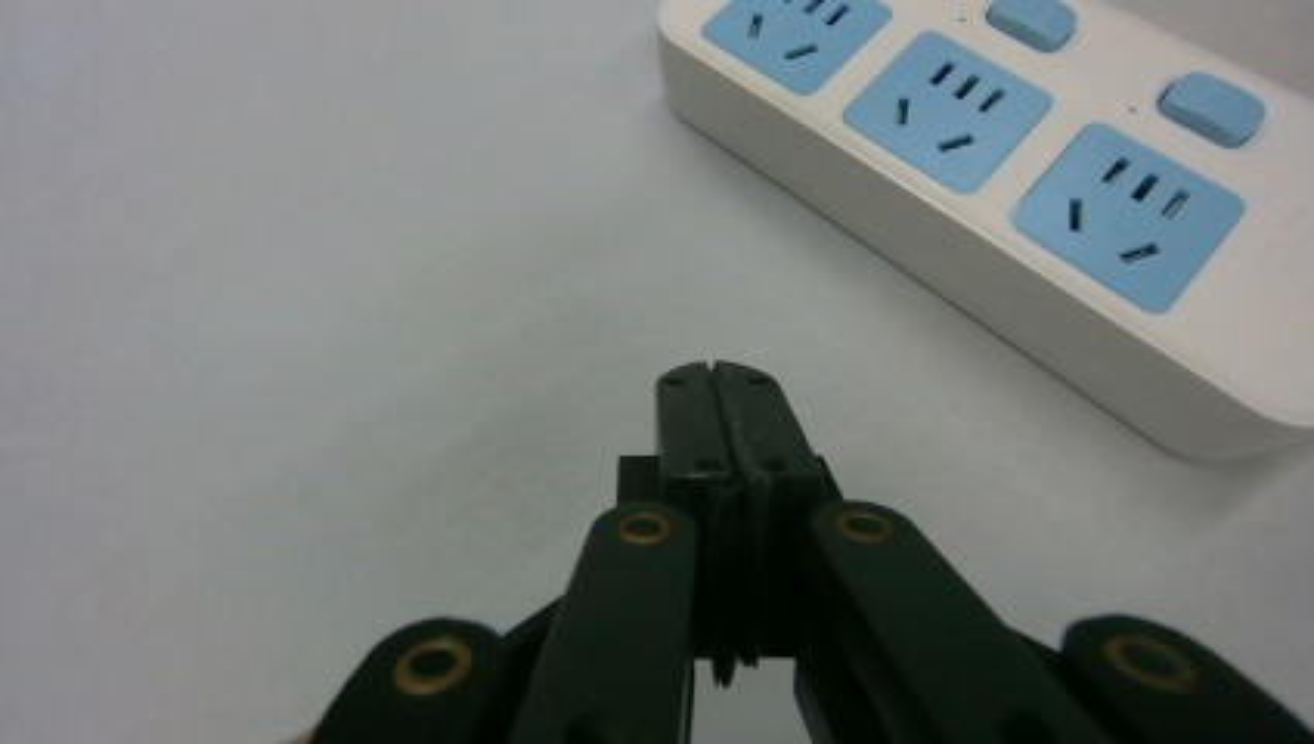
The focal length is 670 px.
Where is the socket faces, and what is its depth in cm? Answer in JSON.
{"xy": [1129, 218], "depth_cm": 13.5}
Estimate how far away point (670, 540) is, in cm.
7.1
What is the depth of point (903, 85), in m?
0.15
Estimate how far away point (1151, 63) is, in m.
0.15
